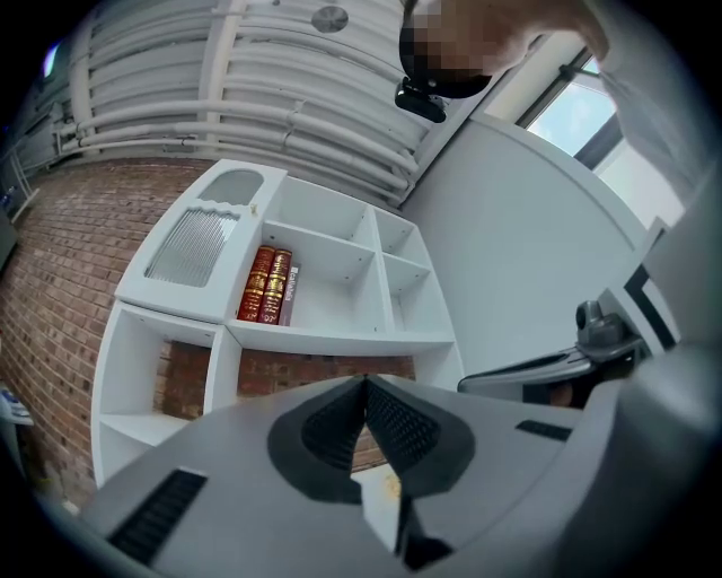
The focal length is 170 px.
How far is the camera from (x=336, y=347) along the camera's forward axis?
477mm

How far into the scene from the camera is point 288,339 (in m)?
0.378

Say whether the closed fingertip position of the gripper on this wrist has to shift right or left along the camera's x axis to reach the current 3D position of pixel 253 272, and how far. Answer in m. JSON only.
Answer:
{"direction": "left", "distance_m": 0.315}

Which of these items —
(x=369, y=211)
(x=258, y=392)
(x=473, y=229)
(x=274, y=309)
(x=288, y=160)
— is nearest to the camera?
(x=274, y=309)

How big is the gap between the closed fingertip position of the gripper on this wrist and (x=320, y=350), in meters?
0.448

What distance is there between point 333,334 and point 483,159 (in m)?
1.375

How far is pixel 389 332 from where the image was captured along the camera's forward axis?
460mm

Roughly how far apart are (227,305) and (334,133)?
1.227 metres

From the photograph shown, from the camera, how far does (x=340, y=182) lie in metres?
1.287

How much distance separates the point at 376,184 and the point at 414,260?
2.897 feet

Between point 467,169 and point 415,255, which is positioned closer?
point 415,255

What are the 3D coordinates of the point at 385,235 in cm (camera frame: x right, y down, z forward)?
(12.8, -30.5, 92.0)

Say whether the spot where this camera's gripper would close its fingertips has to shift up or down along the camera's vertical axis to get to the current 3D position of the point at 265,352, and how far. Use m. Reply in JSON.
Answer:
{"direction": "down", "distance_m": 0.172}

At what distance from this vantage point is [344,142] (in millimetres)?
1210

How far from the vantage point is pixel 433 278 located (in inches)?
27.80

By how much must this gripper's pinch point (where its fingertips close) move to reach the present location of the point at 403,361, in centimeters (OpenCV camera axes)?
(19.0, 29.5, 66.8)

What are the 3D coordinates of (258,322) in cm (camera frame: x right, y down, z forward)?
(-25.8, 8.1, 38.4)

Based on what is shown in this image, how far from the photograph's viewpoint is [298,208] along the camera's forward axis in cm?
73.5

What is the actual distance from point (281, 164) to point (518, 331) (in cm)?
183.4

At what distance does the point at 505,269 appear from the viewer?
27.46 inches

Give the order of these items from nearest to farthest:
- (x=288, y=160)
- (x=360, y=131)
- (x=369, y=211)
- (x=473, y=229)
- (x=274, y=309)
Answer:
(x=274, y=309) → (x=369, y=211) → (x=473, y=229) → (x=288, y=160) → (x=360, y=131)

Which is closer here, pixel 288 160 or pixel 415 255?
pixel 415 255

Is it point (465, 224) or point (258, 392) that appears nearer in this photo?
point (258, 392)

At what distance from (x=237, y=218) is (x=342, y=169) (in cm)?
107.5

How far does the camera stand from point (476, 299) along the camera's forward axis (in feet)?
2.712

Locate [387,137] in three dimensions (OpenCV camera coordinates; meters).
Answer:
(0.230, -1.399, 1.241)

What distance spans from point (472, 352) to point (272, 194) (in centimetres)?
114.1
